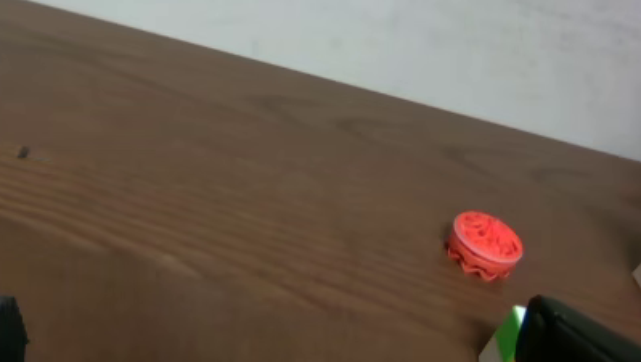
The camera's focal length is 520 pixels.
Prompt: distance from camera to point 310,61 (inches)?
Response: 23.6in

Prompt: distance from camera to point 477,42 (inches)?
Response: 22.8in

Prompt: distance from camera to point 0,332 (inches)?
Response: 3.4in

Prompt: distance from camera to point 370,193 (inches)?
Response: 17.6in

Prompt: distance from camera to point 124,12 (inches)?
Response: 22.4in

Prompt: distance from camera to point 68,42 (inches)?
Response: 20.2in

